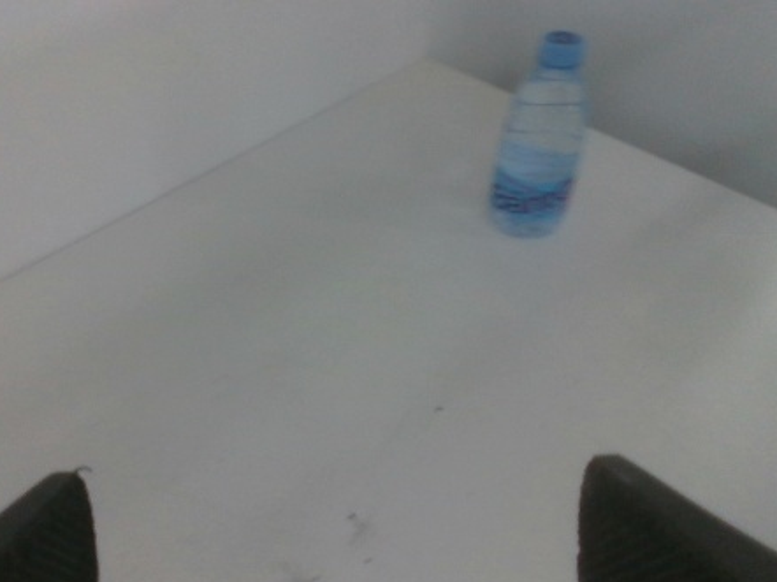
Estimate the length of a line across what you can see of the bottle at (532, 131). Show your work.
Physical size ≈ 5.9 cm
Endpoints: (506, 125), (581, 143)
Size in the image = sqrt((581 - 506)^2 + (143 - 125)^2) = 77 px
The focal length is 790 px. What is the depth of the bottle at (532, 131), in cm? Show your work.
Depth = focal length * physical size / size in the image = 790 * 5.9 / 77 = 60.5 cm
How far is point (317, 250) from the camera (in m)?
0.668
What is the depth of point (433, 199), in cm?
70.0
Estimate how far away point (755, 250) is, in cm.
64.7
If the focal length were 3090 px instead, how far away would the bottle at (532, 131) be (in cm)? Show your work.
Depth = focal length * physical size / size in the image = 3090 * 5.9 / 77 = 236.8 cm
